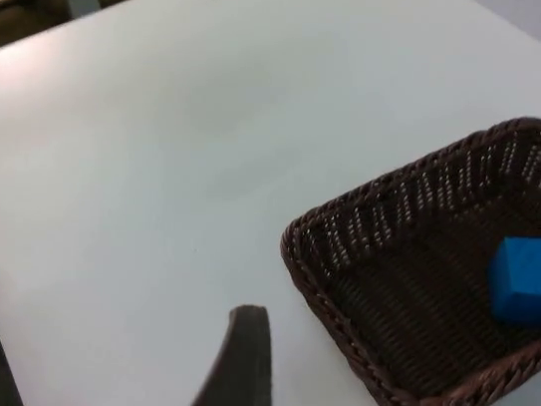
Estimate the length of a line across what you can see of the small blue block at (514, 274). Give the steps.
Real size ~ 6.8 cm
Edge pixels: (514, 237), (514, 322)
Size in pixels = 322 - 237 = 85 px
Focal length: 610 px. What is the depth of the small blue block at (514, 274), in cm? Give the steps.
Distance = focal length * real size / size in pixels = 610 * 6.8 / 85 = 48.8 cm
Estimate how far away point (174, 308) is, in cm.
54.7
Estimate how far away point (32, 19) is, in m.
2.222
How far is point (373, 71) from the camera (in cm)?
74.5
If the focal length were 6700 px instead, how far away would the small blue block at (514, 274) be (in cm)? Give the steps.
Distance = focal length * real size / size in pixels = 6700 * 6.8 / 85 = 536.0 cm
